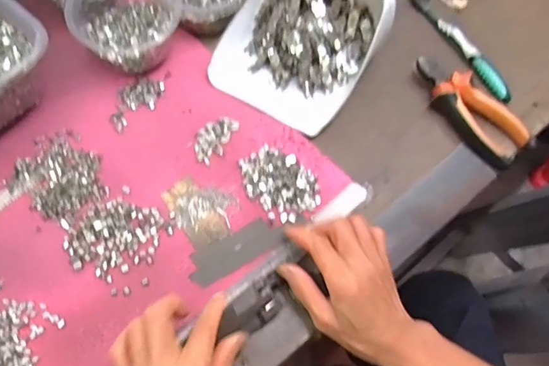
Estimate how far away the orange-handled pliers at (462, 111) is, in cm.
49.6
